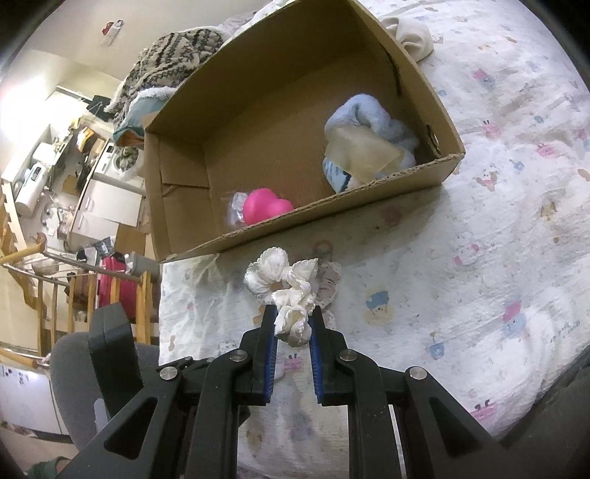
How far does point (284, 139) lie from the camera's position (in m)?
0.232

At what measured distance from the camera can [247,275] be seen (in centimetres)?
13.3

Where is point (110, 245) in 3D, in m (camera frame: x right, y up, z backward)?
(-1.741, 0.092, -1.645)

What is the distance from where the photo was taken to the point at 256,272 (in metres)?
0.131

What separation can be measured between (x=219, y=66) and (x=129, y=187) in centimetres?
287.7

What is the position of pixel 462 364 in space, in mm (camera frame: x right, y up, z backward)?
(108, -70, -103)

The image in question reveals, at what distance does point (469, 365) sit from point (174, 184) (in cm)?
34.5

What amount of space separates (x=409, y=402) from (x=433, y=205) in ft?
0.468

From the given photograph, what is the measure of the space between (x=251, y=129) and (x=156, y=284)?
1.641 metres

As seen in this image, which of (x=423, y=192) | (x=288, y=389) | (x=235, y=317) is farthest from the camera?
(x=235, y=317)

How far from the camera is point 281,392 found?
18.2 cm

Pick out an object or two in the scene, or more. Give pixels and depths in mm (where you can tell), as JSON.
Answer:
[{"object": "cream cloth", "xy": [412, 33]}, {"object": "cardboard box", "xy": [368, 199]}, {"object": "cream scrunchie", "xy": [284, 287], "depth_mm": 130}, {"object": "blue fluffy cloth", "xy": [372, 118], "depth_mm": 133}, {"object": "pink heart", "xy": [267, 210], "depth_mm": 213}, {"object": "translucent sheet", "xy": [357, 151], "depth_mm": 132}]

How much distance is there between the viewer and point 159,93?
476 mm

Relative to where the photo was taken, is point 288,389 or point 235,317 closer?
point 288,389

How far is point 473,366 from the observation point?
9.7 centimetres

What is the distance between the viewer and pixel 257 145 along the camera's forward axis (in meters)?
0.251

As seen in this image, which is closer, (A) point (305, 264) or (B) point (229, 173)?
(A) point (305, 264)

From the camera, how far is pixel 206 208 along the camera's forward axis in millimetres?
291
